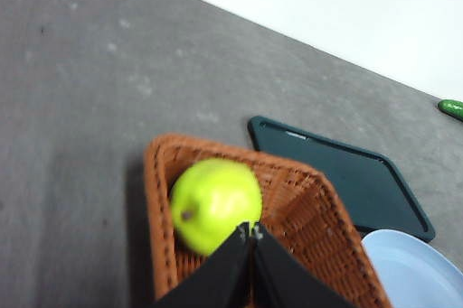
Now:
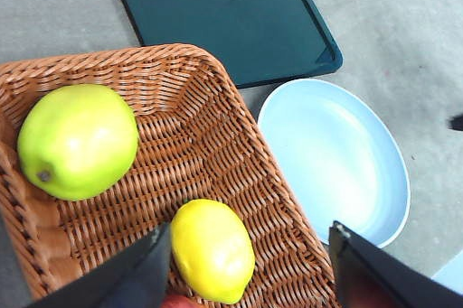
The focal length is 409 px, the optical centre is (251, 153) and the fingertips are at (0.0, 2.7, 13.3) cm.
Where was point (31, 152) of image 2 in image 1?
[185, 191]
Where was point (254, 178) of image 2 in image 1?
[356, 292]
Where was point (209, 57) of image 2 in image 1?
[323, 178]
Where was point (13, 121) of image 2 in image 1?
[167, 178]
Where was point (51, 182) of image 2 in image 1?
[191, 221]
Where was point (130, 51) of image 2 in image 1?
[263, 154]
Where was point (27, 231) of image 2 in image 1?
[168, 245]
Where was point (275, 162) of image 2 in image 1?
[379, 279]
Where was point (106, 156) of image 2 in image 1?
[237, 212]
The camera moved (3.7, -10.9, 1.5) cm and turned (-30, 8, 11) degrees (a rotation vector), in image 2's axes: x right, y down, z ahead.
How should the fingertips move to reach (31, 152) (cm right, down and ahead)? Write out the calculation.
Match in image 1: (185, 191)
Lens distortion: small
With the camera's turn undone = (185, 191) rotated by (30, -8, -11) degrees = (102, -16)
Disparity in y = -16 − 152 = -168 px
Pixels from centre = -16 − 153 = -169 px
Depth = (focal length × move down − pixels from centre × move ahead) / disparity = (409 × (-10.9) − (-169) × 1.5) / (-168) = (-4458.1 − (-253.5)) / (-168) = -4204.6 / (-168) = 25.0 cm
Right of the camera = (x − centre x) × depth / focal length = (31 − 251) × 25.0 / 409 = -13.4 cm
Down from the camera = (y − centre y) × depth / focal length = (152 − 153) × 25.0 / 409 = -0.1 cm
Offset = (right, down, depth) − fingertips = (-13.4, -0.1, 25.0) − (0.0, 2.7, 13.3) = (-13.4, -2.8, 11.7) cm
If I closed now, would that point be between the fingertips? no
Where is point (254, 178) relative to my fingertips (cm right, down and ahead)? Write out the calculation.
Match in image 1: (356, 292)
Lens distortion: small
With the camera's turn undone = (356, 292) rotated by (30, -8, -11) degrees = (297, 56)
Disparity in y = 56 − 178 = -122 px
Pixels from centre = 56 − 153 = -97 px
Depth = (focal length × move down − pixels from centre × move ahead) / disparity = (409 × (-10.9) − (-97) × 1.5) / (-122) = (-4458.1 − (-145.5)) / (-122) = -4312.6 / (-122) = 35.3 cm
Right of the camera = (x − centre x) × depth / focal length = (254 − 251) × 35.3 / 409 = 0.3 cm
Down from the camera = (y − centre y) × depth / focal length = (178 − 153) × 35.3 / 409 = 2.2 cm
Offset = (right, down, depth) − fingertips = (0.3, 2.2, 35.3) − (0.0, 2.7, 13.3) = (0.3, -0.5, 22.0) cm
If I closed now, would that point be between the fingertips? no
